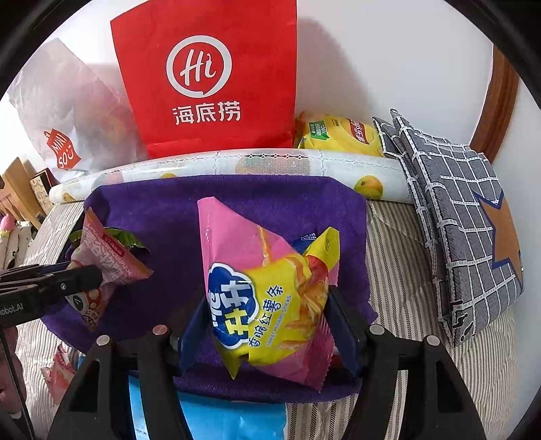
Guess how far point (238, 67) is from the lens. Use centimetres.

Maybe 17.3 cm.

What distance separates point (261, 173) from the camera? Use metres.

The depth is 0.224 m.

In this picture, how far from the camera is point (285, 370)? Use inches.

Maybe 3.6 in.

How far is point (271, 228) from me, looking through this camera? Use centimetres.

About 21.6 cm from the camera.

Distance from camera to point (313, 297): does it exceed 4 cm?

Yes.

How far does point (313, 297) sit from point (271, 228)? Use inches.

~5.2 in

